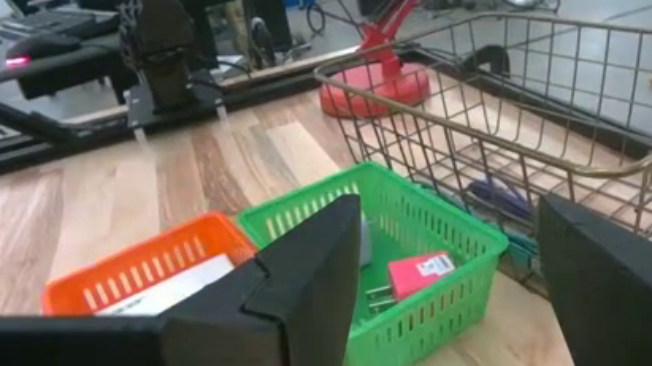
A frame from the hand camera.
Find the depth of the baskets located at <446, 232>. Round it.
34 centimeters

camera image wise should i go up or down to be aiming at the baskets located at <446, 232>
down

